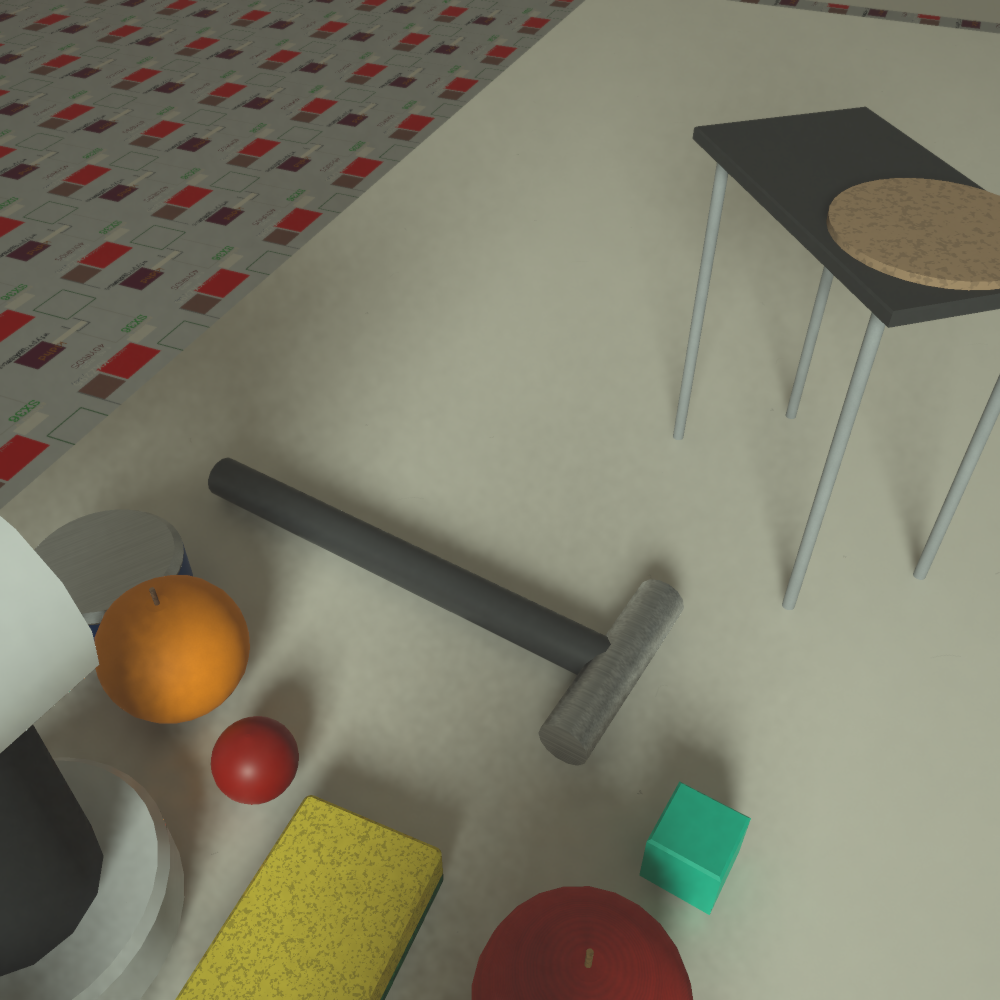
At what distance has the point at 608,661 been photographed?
48.4cm

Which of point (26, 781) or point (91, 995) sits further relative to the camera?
point (91, 995)

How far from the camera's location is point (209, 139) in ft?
9.808

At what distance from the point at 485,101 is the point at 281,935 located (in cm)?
93.5

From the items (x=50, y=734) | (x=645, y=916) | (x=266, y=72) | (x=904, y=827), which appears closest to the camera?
(x=645, y=916)

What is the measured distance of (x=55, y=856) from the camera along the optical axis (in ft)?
1.166

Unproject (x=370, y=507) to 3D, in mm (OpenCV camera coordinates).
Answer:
(-81, 5, 603)

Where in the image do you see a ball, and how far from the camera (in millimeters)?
(254,760), 431 millimeters

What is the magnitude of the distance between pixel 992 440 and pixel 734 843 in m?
0.386

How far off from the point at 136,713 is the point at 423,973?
0.179 m

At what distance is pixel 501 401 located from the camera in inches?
26.86

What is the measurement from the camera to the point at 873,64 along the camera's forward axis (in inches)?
46.04

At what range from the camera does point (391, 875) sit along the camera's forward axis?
1.325 ft

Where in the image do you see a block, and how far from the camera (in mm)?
(694,847), 405 mm

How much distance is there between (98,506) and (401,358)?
9.40 inches

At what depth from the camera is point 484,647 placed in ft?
1.718

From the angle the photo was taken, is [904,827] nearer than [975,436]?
Yes

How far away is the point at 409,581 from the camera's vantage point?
53.5 centimetres

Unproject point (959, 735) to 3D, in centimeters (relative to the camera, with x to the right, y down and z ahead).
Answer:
(23.0, 11.8, 48.4)
